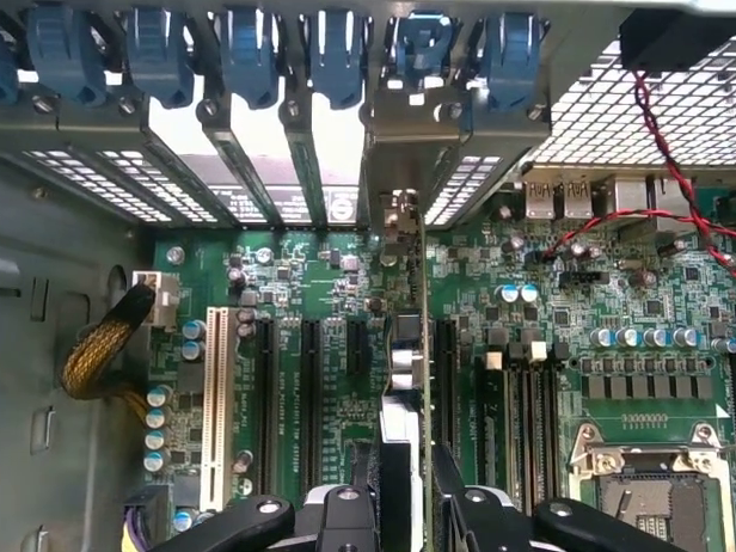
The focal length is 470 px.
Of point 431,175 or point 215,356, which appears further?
point 215,356

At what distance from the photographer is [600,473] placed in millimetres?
213

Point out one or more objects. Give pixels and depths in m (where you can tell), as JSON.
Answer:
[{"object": "motherboard", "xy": [330, 345], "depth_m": 0.219}, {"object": "gpu", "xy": [403, 382]}]

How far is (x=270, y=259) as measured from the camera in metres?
0.22

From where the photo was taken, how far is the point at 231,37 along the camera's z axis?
10.3 cm

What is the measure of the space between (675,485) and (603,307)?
0.286 feet

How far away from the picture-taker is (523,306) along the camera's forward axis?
8.86 inches

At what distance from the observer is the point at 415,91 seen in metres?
0.12

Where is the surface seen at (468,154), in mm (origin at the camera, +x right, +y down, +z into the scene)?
(28, -34, 131)

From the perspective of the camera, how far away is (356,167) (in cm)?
15.0

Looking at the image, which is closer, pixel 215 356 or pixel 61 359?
pixel 61 359

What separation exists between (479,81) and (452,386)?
0.447 ft

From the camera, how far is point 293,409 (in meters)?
0.21

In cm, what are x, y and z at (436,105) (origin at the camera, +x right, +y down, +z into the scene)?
(1.8, -4.3, 12.0)

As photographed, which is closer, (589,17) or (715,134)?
(589,17)

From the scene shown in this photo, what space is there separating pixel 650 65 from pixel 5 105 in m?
0.15

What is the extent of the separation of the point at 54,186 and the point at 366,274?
0.13 metres

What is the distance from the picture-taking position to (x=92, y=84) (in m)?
0.11
